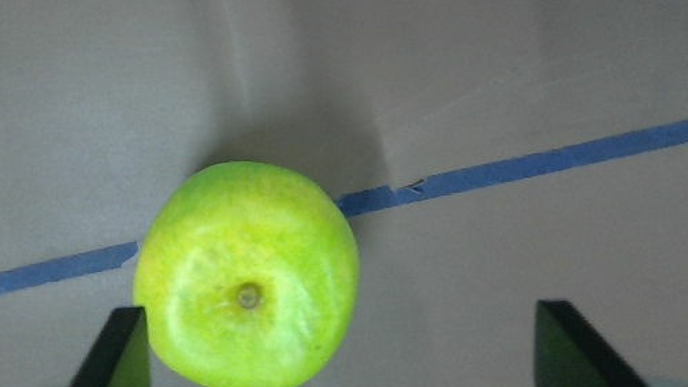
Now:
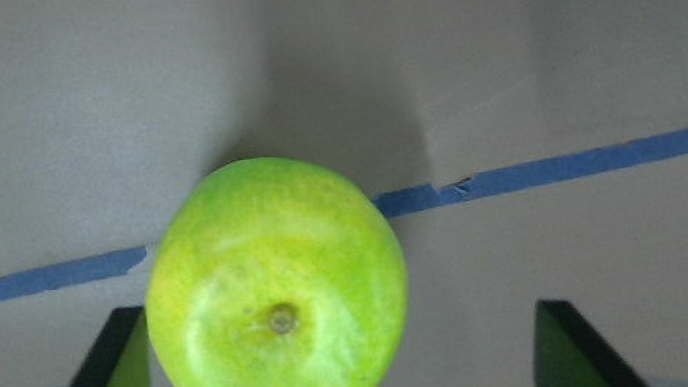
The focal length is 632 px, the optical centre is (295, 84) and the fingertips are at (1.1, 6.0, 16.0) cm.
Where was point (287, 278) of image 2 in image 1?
[251, 259]
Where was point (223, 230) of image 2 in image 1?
[198, 219]
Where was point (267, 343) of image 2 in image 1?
[235, 317]
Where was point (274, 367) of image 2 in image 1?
[241, 337]
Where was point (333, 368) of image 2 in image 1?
[291, 338]
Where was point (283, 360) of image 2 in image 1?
[249, 331]
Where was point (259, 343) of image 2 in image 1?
[228, 317]
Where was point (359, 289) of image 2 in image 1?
[312, 269]
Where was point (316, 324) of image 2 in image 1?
[277, 300]
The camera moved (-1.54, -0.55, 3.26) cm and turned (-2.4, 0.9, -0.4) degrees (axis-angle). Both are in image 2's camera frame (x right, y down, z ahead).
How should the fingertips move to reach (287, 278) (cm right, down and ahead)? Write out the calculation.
Same point in image 1: (251, 259)
Lens distortion: small
Without the rotation = (251, 259) rotated by (2.4, -0.9, 0.4) degrees = (240, 231)
Shift in x = 240 - 287 = -47 px
Pixels from centre = 240 - 295 = -55 px
Depth = (focal length * move right - pixels from centre * move ahead) / shift = (632 * (-1.54) - (-55) * 3.26) / (-47) = (-973.28 - (-179.3)) / (-47) = -793.98 / (-47) = 16.9 cm
Right of the camera = (x - centre x) * depth / focal length = (287 - 295) * 16.9 / 632 = -0.2 cm
Down from the camera = (y - centre y) * depth / focal length = (278 - 84) * 16.9 / 632 = 5.2 cm
From the fingertips = (right, down, depth) - fingertips = (-0.2, 5.2, 16.9) - (1.1, 6.0, 16.0) = (-1.3, -0.8, 0.9) cm
Between the fingers? maybe
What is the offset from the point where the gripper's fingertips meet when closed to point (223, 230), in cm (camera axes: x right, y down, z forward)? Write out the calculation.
Same point in image 1: (198, 219)
Lens distortion: small
Without the rotation = (198, 219) rotated by (2.4, -0.9, 0.4) degrees = (188, 191)
Shift in y = 191 - 230 = -39 px
Pixels from centre = 191 - 84 = 107 px
Depth = (focal length * move down - pixels from centre * move ahead) / shift = (632 * (-0.55) - 107 * 3.26) / (-39) = (-347.6 - 348.82) / (-39) = -696.42 / (-39) = 17.9 cm
Right of the camera = (x - centre x) * depth / focal length = (223 - 295) * 17.9 / 632 = -2.0 cm
Down from the camera = (y - centre y) * depth / focal length = (230 - 84) * 17.9 / 632 = 4.1 cm
From the fingertips = (right, down, depth) - fingertips = (-2.0, 4.1, 17.9) - (1.1, 6.0, 16.0) = (-3.1, -1.9, 1.9) cm
Between the fingers? no
